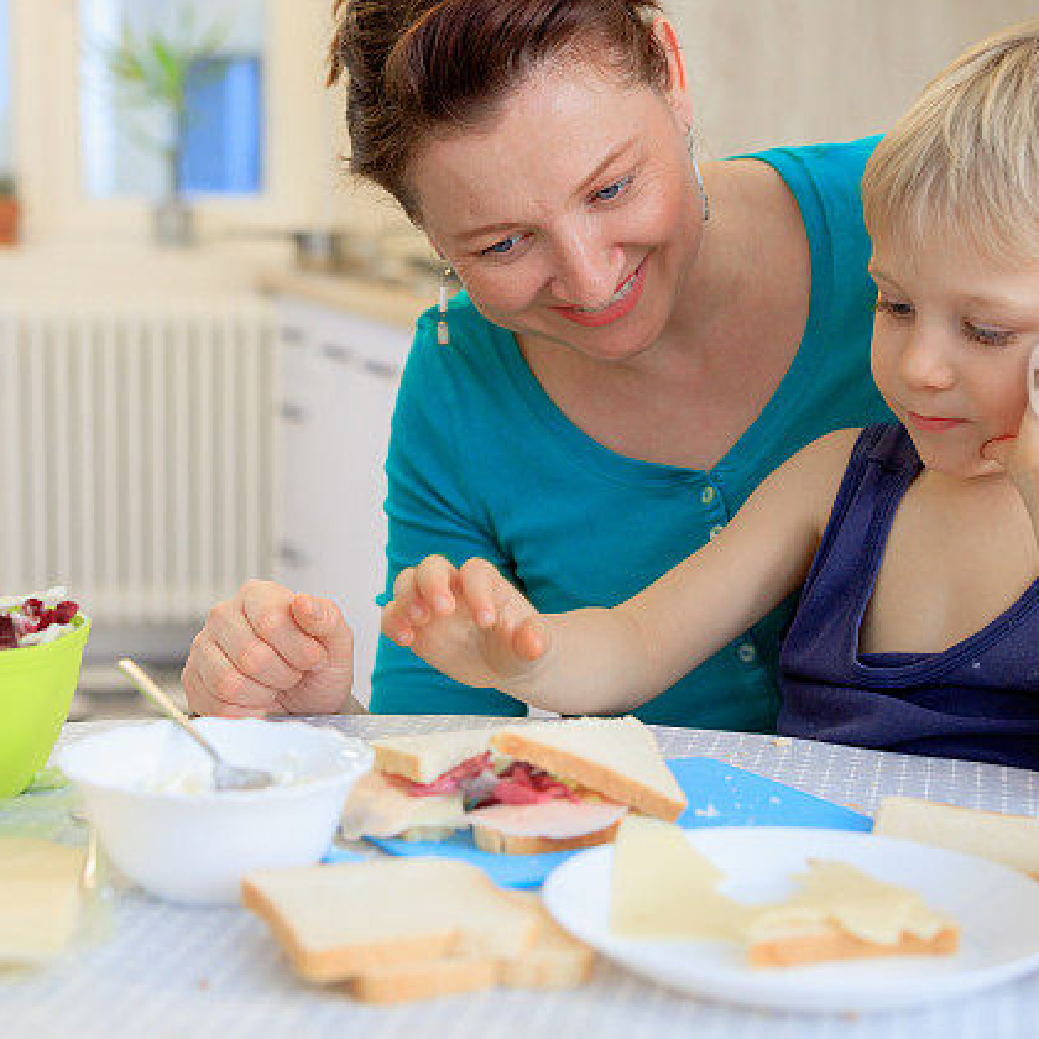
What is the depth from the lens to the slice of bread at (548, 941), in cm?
76.9
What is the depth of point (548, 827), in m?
0.937
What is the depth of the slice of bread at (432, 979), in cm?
75.9
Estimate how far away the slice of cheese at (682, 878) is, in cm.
82.7
